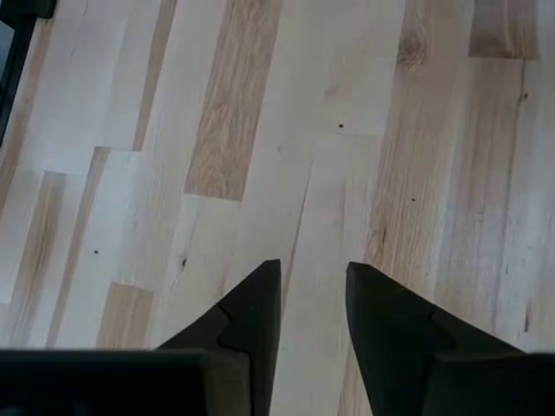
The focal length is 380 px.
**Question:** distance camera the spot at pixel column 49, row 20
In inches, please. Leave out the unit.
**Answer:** 13

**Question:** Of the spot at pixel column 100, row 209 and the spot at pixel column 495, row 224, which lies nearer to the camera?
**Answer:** spot at pixel column 495, row 224

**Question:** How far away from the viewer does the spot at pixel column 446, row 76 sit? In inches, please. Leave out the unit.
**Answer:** 9

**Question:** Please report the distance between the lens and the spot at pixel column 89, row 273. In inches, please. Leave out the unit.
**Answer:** 11

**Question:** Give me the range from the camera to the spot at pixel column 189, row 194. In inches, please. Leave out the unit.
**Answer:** 11

